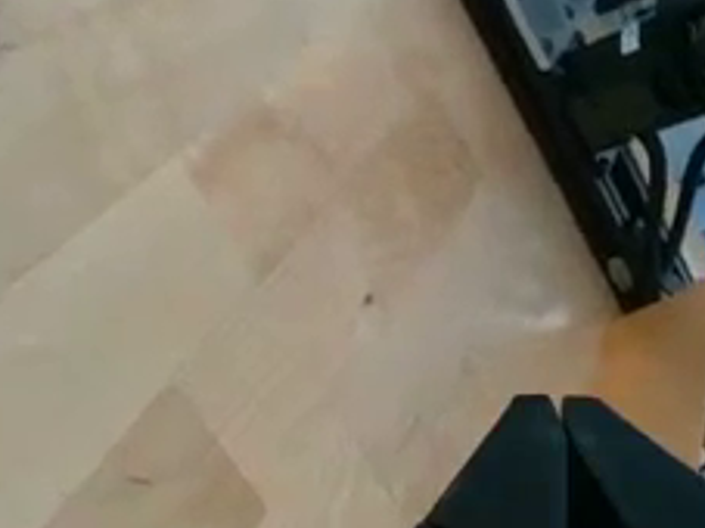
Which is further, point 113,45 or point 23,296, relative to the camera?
point 113,45

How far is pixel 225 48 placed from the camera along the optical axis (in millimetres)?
340

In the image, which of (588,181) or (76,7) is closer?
(76,7)

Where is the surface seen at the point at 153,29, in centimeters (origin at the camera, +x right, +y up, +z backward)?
(-6.0, 7.2, -31.5)

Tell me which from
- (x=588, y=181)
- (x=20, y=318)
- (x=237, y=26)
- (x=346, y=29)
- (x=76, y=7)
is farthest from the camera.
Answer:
(x=588, y=181)

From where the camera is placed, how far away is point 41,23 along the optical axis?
0.924 ft

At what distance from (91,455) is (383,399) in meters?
0.124

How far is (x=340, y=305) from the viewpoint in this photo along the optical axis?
1.147ft

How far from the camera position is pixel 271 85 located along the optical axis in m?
0.354

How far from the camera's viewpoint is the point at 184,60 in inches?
12.71

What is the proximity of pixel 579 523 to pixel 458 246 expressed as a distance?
1.116ft

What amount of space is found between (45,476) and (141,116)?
110 millimetres

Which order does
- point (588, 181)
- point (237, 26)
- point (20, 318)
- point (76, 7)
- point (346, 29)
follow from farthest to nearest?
1. point (588, 181)
2. point (346, 29)
3. point (237, 26)
4. point (76, 7)
5. point (20, 318)

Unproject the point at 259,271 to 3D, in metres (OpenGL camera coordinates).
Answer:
(-0.028, -0.002, -0.321)

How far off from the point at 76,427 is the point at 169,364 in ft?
0.116

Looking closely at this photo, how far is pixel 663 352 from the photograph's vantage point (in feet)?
1.604

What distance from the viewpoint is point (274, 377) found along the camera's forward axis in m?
0.314

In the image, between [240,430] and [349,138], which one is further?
[349,138]

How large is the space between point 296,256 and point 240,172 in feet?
0.110

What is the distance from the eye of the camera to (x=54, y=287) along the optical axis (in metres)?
0.260

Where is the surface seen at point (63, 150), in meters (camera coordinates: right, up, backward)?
(-0.076, 0.030, -0.275)

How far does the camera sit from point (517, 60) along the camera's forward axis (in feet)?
1.652

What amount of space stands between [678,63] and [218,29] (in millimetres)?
253
